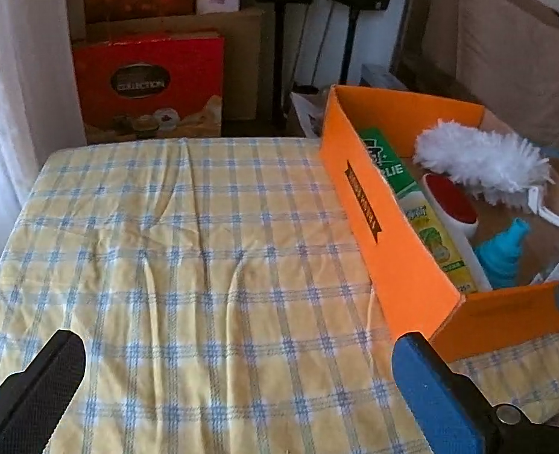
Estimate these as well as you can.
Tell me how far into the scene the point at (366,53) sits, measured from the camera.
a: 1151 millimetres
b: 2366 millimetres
a: 1151 millimetres
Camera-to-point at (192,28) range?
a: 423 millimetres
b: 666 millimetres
b: 666 millimetres
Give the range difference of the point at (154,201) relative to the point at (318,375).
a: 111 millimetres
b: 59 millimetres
a: 111 millimetres
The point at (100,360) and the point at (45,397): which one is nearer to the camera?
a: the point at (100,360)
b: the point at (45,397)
b: the point at (45,397)
